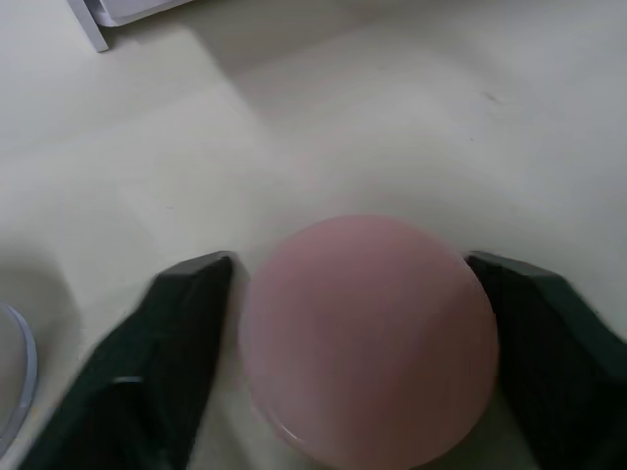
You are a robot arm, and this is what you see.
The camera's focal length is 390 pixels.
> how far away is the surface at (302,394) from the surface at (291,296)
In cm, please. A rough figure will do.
2 cm.
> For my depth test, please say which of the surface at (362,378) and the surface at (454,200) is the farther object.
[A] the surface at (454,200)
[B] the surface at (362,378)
A
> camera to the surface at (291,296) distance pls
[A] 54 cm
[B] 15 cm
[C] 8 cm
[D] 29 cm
C
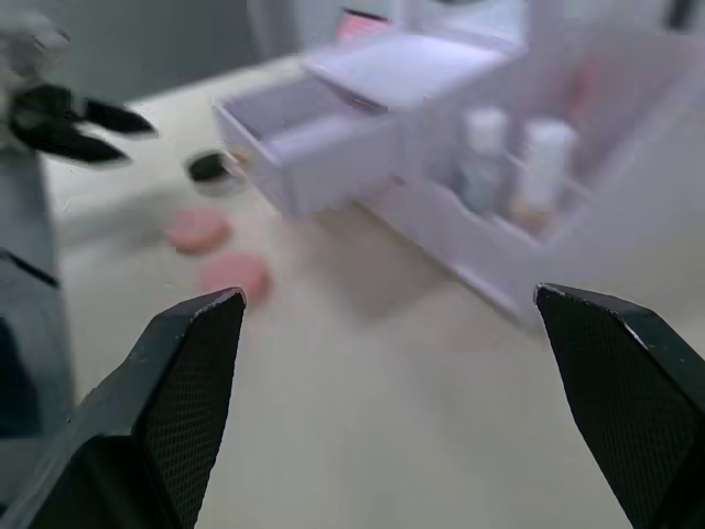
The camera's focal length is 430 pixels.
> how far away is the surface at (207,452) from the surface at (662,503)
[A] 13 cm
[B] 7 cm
B
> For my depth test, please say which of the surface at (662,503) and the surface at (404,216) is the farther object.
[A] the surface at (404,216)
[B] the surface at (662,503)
A
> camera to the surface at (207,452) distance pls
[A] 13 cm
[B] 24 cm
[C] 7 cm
C
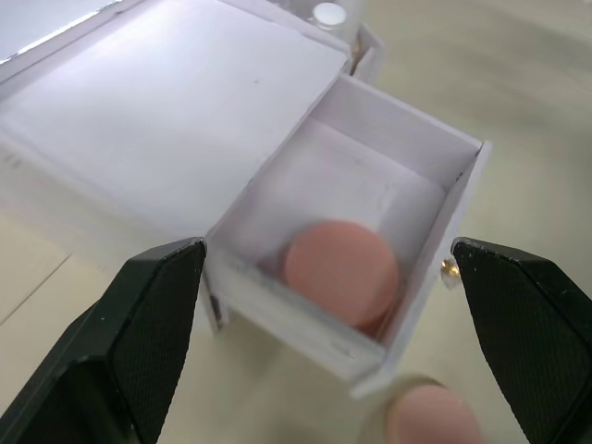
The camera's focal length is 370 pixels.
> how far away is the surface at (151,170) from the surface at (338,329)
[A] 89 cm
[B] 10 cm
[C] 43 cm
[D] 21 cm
B
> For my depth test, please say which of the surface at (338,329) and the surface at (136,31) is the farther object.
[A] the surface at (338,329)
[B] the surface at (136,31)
B
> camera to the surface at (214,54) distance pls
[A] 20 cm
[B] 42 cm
A
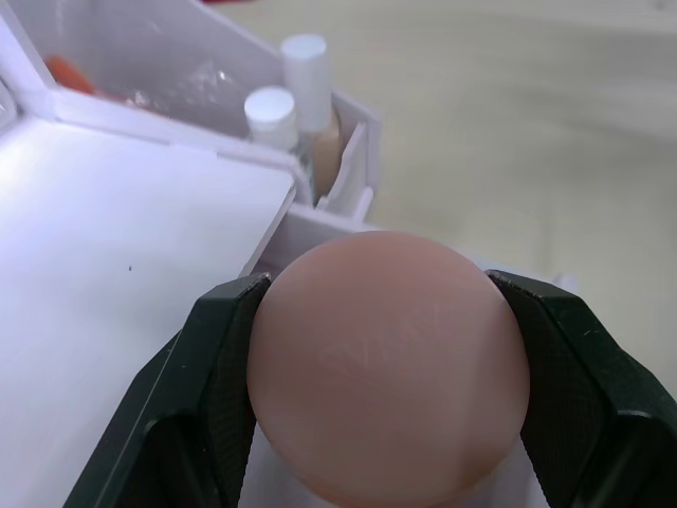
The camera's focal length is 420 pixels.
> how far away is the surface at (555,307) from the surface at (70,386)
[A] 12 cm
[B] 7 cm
A
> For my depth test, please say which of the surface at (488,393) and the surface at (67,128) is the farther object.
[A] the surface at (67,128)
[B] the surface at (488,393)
A
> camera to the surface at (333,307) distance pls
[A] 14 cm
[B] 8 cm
B
